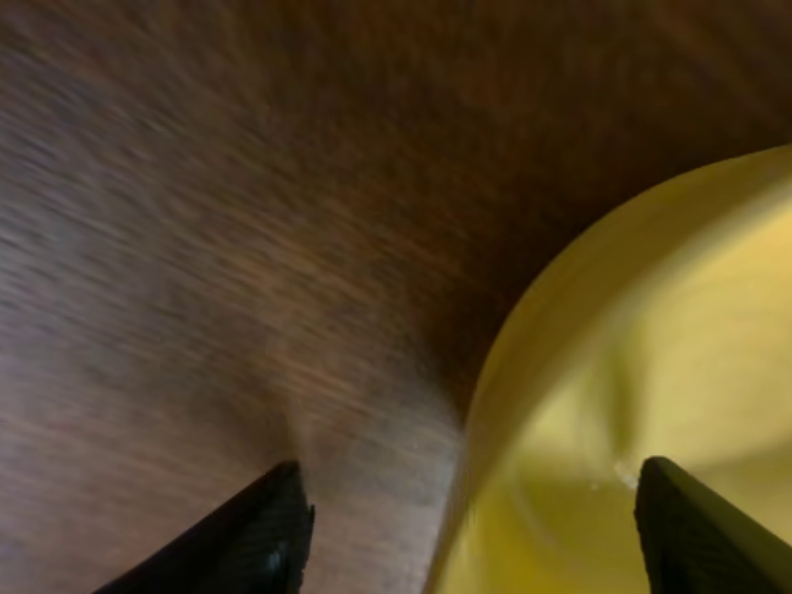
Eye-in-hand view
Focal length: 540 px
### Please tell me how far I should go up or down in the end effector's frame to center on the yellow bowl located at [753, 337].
up 2.0 cm

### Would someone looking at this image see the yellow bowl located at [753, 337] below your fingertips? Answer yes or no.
no

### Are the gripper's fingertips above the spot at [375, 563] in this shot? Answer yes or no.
yes

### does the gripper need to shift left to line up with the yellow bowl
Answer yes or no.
no

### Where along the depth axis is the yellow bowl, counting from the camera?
10.2 cm

